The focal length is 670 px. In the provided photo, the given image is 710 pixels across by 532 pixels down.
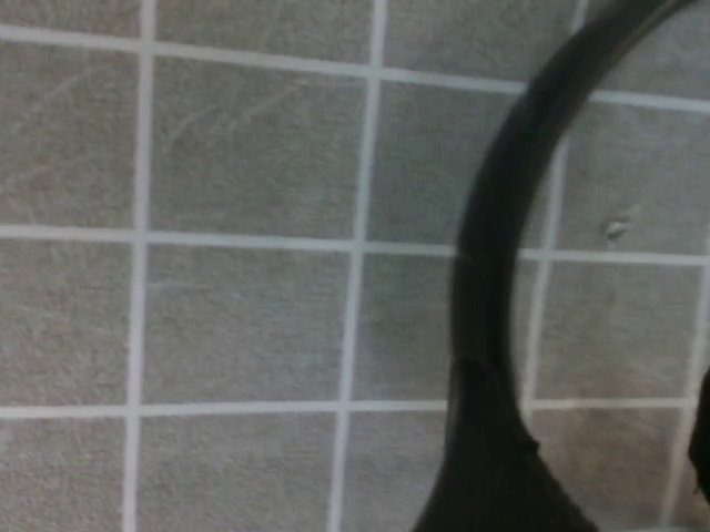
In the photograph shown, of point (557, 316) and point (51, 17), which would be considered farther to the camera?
point (557, 316)

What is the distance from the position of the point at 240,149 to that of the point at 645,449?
0.151 m

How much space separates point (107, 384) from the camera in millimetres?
169

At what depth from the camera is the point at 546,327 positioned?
197 mm

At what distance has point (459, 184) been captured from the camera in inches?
7.24

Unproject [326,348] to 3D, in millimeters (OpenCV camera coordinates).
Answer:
(-8, 21, 182)

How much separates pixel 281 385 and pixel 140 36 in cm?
9.4

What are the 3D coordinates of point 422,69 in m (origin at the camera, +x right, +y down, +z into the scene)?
(0.017, -0.054, 0.180)

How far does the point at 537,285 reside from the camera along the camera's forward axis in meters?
0.195

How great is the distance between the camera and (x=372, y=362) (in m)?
0.185

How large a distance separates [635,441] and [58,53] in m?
0.193

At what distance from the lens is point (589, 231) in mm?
197

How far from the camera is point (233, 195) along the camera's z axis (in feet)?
0.562

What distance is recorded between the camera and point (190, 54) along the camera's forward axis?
166mm

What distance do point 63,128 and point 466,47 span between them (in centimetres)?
10.4

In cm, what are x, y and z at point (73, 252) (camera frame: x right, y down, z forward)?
(-6.8, -0.5, 16.4)

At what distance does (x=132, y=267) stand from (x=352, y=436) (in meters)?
0.074

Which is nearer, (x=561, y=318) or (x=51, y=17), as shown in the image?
(x=51, y=17)

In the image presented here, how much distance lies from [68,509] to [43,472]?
0.037 feet

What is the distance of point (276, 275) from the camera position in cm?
17.6
